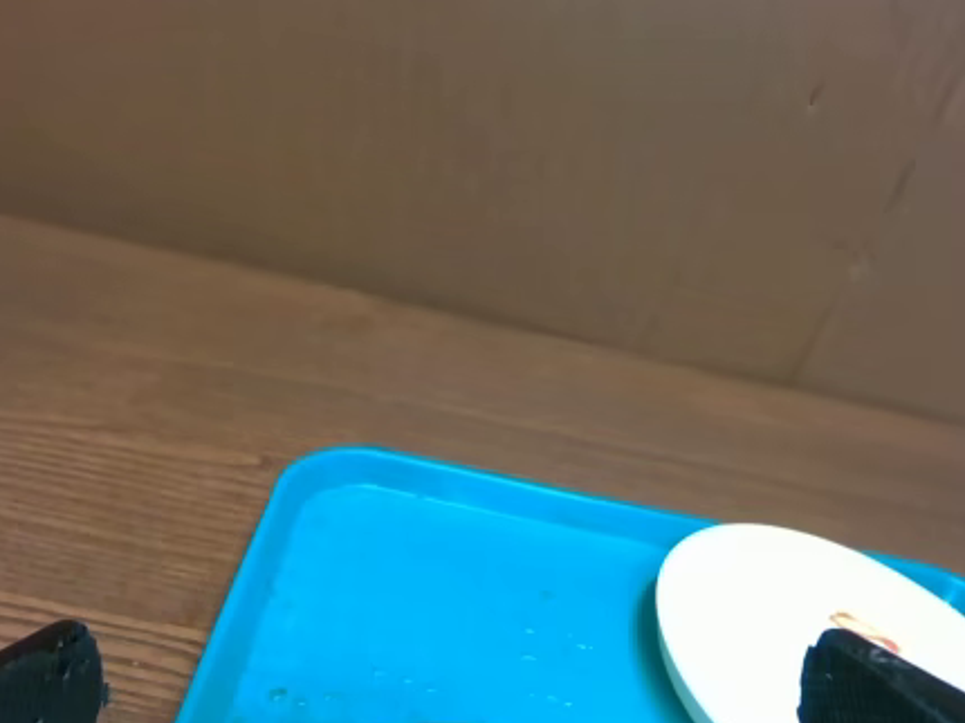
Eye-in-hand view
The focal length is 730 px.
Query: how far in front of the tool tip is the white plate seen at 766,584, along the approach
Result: 22.1 centimetres
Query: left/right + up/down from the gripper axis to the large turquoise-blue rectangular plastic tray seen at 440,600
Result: left 0.5 centimetres / down 15.3 centimetres
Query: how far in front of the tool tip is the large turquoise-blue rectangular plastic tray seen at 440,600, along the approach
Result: 18.7 centimetres
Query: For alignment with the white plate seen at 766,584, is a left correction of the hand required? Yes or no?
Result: no
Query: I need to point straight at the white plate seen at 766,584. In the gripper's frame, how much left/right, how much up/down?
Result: right 16.0 centimetres / down 17.3 centimetres
